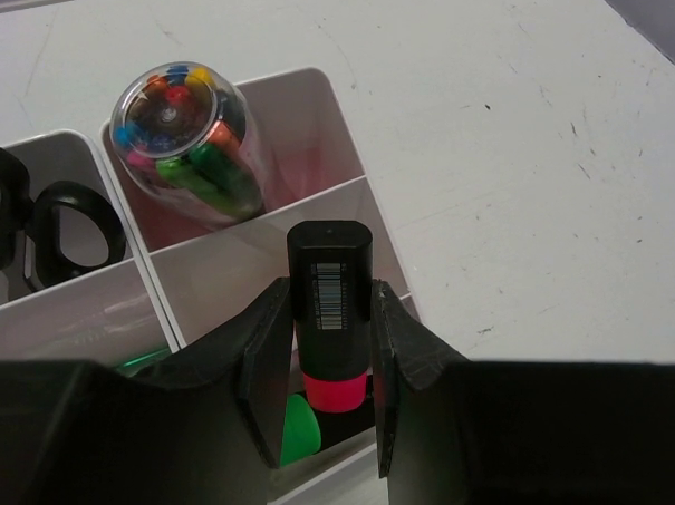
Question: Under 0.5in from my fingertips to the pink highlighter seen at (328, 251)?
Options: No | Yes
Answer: No

